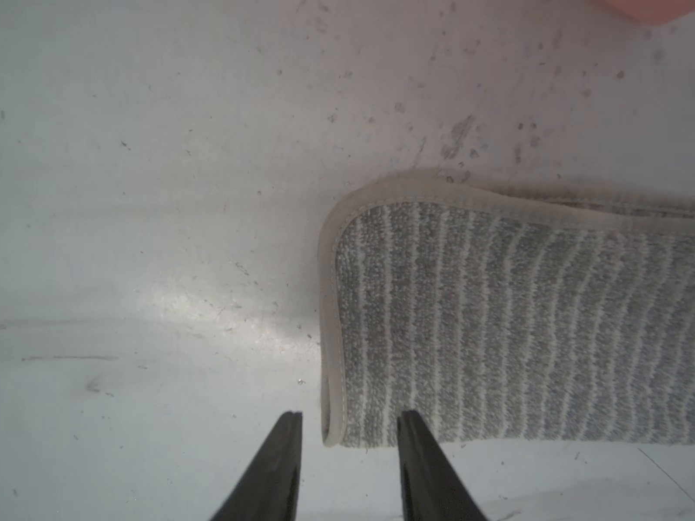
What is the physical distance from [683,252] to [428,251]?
0.125 meters

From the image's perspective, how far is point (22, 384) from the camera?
0.139 metres

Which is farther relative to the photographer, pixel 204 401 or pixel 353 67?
pixel 204 401

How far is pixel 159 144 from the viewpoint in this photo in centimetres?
12.3

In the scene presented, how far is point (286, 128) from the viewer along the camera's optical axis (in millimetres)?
125

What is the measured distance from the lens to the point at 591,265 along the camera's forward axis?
0.428ft

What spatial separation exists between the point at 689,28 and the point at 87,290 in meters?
0.291

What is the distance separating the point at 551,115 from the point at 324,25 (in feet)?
0.348

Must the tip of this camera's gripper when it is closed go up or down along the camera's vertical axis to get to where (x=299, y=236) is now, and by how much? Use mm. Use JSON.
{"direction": "up", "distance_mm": 61}

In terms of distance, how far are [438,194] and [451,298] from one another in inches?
1.73

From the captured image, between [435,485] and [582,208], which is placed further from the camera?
[582,208]

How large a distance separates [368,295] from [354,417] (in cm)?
5.8

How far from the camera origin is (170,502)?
155mm

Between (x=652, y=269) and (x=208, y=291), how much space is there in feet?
0.686

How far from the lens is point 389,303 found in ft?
0.431

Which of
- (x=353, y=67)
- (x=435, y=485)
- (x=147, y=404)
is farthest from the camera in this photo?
(x=147, y=404)

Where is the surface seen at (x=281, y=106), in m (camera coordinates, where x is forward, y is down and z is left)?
(0.123, -0.060, 0.028)

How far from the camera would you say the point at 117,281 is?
13.3cm

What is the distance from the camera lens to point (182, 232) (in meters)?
0.130

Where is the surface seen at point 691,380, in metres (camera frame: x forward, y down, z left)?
(0.149, 0.059, -0.181)

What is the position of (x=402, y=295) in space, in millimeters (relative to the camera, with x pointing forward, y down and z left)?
(131, 15, -25)

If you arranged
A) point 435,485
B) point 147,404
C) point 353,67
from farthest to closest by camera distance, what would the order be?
point 147,404, point 353,67, point 435,485

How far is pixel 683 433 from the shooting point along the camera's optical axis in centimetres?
15.9

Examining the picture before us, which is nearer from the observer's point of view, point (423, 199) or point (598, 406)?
point (423, 199)

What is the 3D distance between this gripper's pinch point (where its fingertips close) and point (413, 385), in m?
0.053

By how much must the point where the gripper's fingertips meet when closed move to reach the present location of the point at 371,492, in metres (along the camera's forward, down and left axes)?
(0.067, 0.070, -0.011)

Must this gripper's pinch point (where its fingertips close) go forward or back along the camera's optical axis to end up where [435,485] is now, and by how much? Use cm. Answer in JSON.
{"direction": "back", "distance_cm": 3.1}
